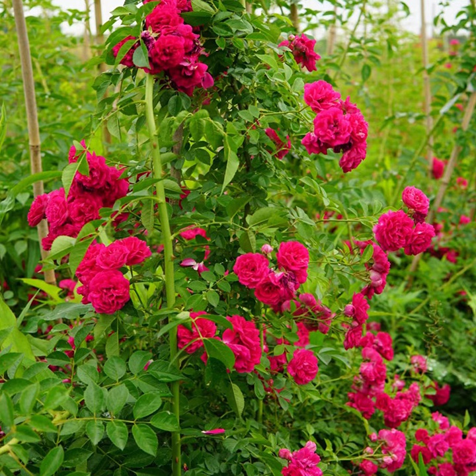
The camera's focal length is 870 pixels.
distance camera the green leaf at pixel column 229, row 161 88.3 centimetres.
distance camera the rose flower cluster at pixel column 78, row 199 96.2 centimetres.
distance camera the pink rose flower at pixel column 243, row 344 92.4 centimetres.
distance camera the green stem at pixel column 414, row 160 178.5 centimetres.
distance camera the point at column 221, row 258 103.1 centimetres.
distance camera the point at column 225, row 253 102.8 centimetres.
